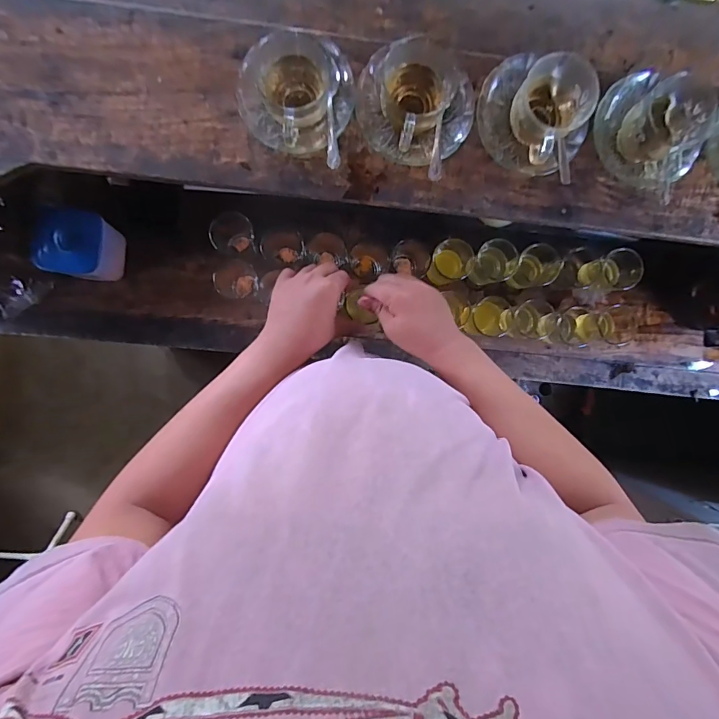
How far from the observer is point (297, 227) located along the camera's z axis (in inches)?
26.23

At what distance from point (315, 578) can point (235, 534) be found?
0.181 ft

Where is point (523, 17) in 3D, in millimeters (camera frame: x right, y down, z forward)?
(256, -534, 648)

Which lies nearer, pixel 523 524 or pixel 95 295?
pixel 523 524

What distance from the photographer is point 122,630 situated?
205mm

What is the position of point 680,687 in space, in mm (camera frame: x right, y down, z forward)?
(151, 155, 195)

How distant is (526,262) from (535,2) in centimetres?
40.0

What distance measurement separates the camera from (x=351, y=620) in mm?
206

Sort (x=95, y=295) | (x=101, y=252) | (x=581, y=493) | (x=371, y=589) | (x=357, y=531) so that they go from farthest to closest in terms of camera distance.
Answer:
(x=95, y=295) > (x=101, y=252) > (x=581, y=493) > (x=357, y=531) > (x=371, y=589)

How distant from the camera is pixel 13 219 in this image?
0.571 metres

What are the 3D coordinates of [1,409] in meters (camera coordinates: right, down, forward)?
(-1.151, 0.161, 1.334)

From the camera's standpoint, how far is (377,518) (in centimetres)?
26.3

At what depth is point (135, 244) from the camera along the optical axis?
2.111 feet

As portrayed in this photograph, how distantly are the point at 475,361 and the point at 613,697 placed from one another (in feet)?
1.137

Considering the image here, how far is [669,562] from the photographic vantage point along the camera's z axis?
325 mm

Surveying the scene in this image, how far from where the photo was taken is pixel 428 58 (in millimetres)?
458

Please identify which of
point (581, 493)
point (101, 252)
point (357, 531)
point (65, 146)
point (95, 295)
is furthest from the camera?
point (95, 295)

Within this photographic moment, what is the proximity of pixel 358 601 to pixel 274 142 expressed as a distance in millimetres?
496

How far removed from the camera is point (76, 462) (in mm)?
1361

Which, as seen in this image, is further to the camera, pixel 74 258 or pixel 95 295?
pixel 95 295

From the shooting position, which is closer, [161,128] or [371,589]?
[371,589]

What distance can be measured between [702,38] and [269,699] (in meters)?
1.007

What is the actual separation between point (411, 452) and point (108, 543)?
243 millimetres
